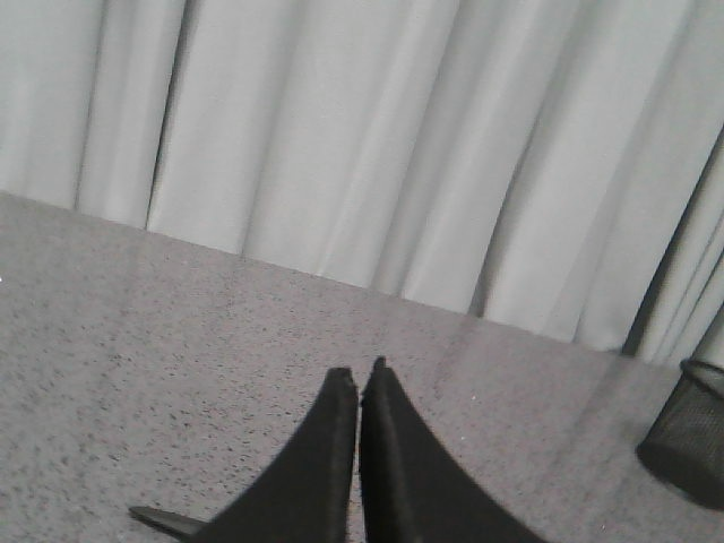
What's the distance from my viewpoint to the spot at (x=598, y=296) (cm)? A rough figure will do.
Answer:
75
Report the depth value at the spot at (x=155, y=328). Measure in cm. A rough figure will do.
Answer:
44
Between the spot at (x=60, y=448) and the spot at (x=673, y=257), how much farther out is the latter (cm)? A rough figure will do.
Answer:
43
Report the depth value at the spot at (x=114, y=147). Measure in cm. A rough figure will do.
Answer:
58
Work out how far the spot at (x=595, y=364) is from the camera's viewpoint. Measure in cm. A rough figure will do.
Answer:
70
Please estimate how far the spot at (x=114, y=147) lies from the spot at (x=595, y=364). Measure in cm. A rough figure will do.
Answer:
61
